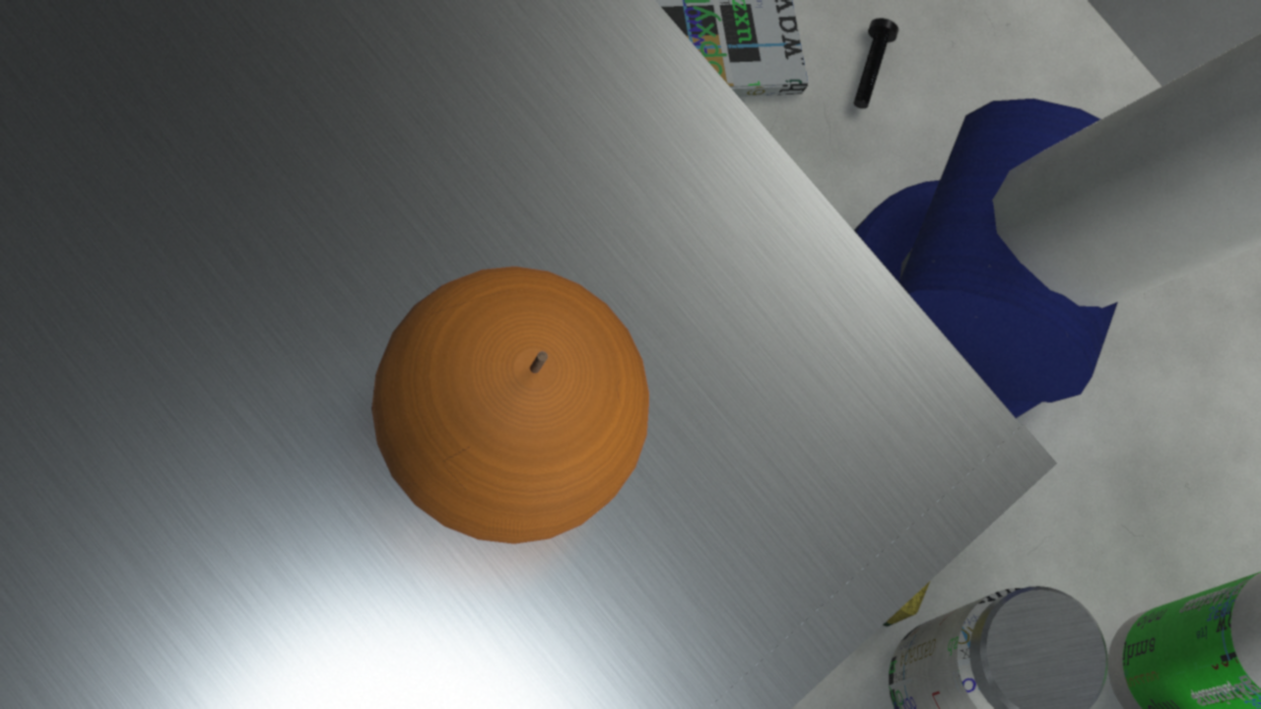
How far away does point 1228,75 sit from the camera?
2.167 feet

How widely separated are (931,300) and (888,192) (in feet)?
0.493

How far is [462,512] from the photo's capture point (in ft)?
1.499

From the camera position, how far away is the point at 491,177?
0.531 metres

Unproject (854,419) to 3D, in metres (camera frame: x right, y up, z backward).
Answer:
(0.064, -0.019, -0.535)

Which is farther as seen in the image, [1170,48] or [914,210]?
[1170,48]

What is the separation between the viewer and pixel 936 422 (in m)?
0.541

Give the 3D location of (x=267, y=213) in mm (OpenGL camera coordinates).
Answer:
(-100, 39, -513)

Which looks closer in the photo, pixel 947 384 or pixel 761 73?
pixel 947 384

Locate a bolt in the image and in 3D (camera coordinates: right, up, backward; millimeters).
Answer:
[874, 60], at (123, 149, -943)

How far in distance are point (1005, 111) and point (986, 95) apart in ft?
0.487

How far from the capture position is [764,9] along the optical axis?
93.8 cm

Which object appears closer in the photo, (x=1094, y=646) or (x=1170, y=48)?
(x=1094, y=646)

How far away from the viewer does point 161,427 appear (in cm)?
48.9

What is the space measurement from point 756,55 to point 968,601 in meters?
0.287

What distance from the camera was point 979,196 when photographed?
80.2 centimetres

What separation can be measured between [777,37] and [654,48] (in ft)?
1.281

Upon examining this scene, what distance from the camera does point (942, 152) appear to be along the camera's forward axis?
0.950 m
